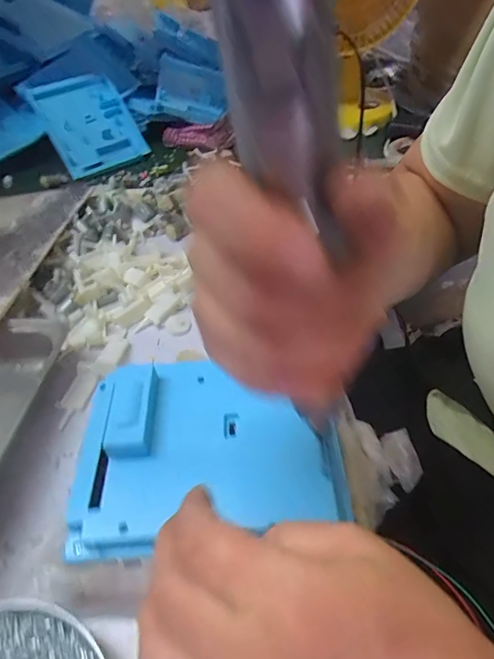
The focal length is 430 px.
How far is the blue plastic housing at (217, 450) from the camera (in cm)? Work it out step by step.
Opposite edges: (65, 517), (345, 468)
Actual size ≈ 17.5 cm
Apparent size = √((345 − 65)² + (517 − 468)²) = 284 px
Distance from the camera = focal length × actual size ÷ apparent size = 430 × 17.5 ÷ 284 = 26.5 cm
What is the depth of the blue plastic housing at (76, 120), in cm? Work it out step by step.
Opposite edges: (19, 88), (150, 150)
Actual size ≈ 22.9 cm
Apparent size = √((150 − 19)² + (150 − 88)²) = 145 px
Distance from the camera = focal length × actual size ÷ apparent size = 430 × 22.9 ÷ 145 = 67.9 cm
